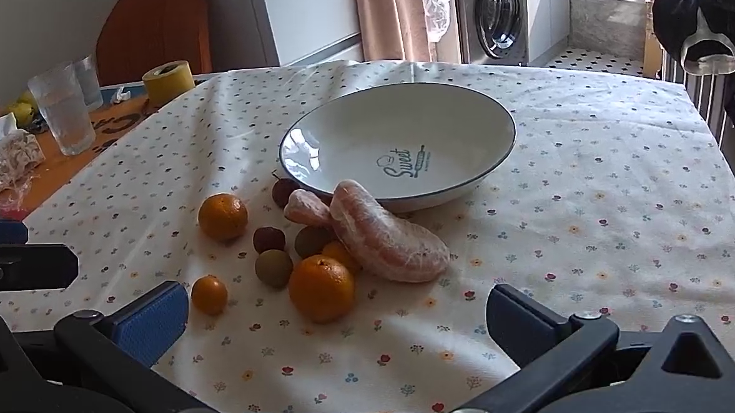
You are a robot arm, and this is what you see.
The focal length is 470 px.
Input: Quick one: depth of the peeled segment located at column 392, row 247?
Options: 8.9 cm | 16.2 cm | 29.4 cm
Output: 29.4 cm
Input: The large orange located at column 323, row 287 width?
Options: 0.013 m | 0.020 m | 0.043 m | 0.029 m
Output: 0.043 m
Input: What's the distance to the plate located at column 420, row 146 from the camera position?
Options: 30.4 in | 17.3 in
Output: 17.3 in
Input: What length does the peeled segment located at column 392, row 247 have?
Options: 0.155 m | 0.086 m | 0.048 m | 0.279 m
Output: 0.086 m
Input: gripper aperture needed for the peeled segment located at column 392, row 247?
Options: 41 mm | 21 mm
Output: 41 mm
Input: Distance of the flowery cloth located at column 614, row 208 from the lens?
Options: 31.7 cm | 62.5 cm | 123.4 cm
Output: 31.7 cm
